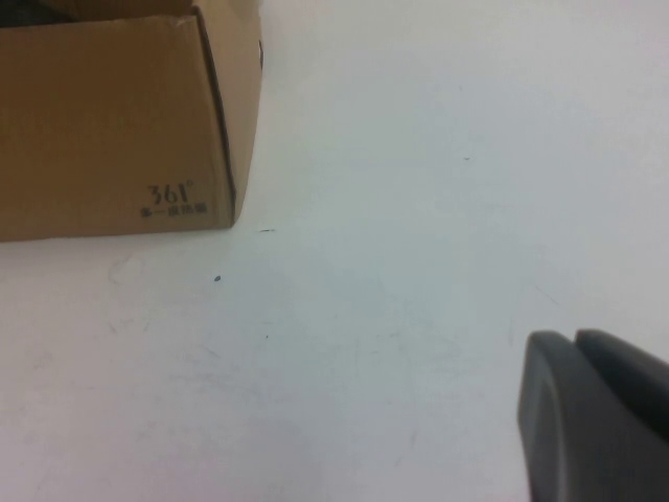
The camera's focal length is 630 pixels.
camera-to-shoe box located at (106, 126) distance ... 31.5 cm
camera-to-spot at (456, 88) distance ... 49.7 cm
proximity winner the spot at (87, 469) vs the spot at (255, 131) ... the spot at (87, 469)
the shoe box located at (106, 126)–the spot at (302, 395) distance ... 16.5 cm
the spot at (427, 309) depth ... 31.2 cm
